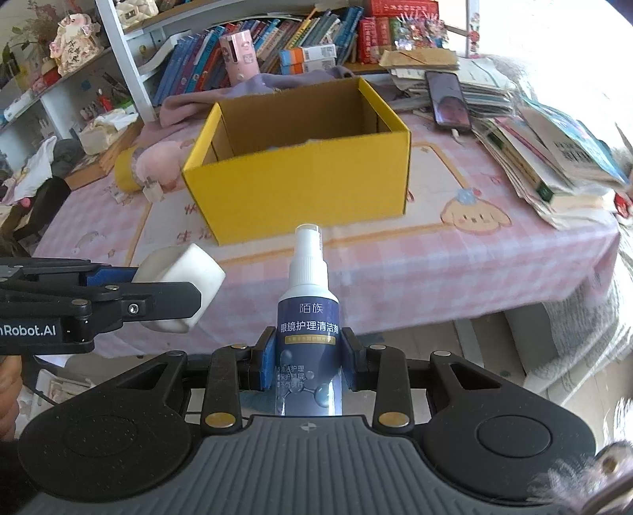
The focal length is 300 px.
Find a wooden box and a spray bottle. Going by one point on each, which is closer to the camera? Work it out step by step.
Wooden box: at (91, 168), depth ≈ 57.0 cm
Spray bottle: at (308, 358), depth ≈ 12.2 cm
Compare the depths: 12.2 < 57.0
Answer: spray bottle
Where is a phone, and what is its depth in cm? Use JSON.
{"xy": [445, 90], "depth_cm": 47.2}
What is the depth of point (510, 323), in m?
0.89
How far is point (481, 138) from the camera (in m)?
0.43
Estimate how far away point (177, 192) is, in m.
0.47
